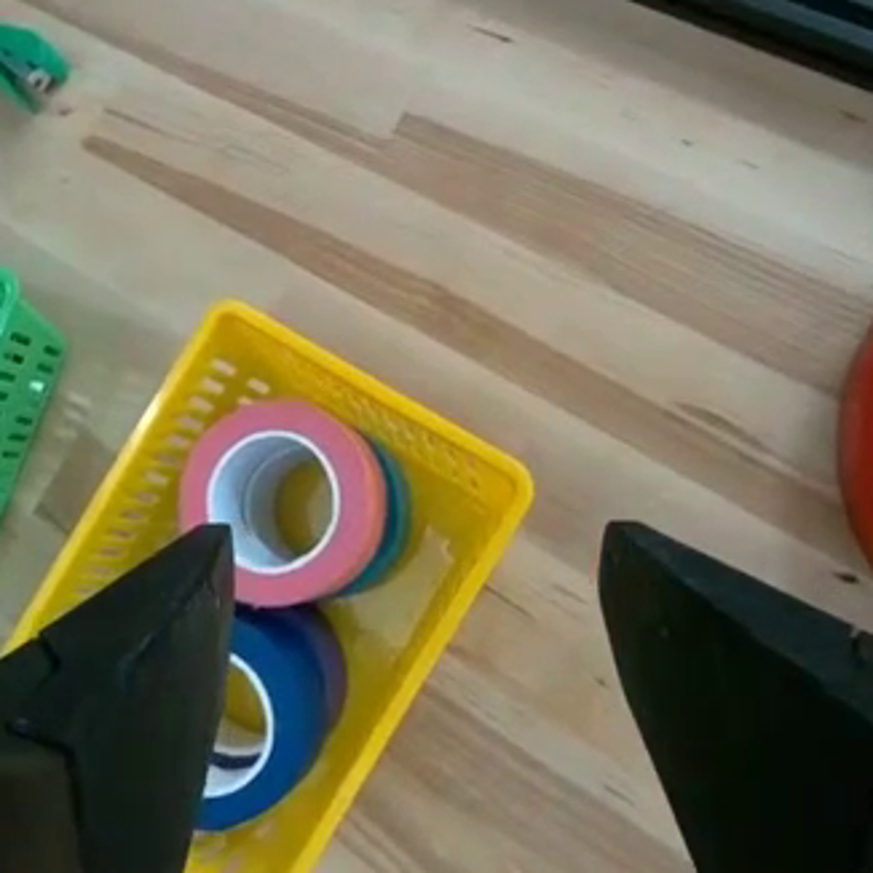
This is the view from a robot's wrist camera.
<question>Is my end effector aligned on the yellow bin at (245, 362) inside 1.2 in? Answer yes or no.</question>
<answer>no</answer>
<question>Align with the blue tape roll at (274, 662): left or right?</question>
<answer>left</answer>
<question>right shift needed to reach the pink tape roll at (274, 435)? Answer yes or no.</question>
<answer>no</answer>
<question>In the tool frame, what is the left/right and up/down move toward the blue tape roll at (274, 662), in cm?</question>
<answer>left: 3.2 cm; down: 10.1 cm</answer>
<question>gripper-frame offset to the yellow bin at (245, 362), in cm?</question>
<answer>left: 4.5 cm; down: 3.1 cm; forward: 17.9 cm</answer>
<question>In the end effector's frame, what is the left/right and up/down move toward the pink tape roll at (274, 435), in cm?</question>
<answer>left: 3.3 cm; down: 4.3 cm</answer>
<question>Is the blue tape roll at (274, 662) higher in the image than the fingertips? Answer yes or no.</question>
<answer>no</answer>
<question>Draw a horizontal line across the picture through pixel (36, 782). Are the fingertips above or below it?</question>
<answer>above</answer>
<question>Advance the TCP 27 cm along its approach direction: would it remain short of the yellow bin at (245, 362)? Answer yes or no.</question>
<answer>no</answer>
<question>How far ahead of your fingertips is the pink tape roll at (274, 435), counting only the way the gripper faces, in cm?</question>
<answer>14.6 cm</answer>
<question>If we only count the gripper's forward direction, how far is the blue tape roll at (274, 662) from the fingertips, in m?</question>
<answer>0.113 m</answer>
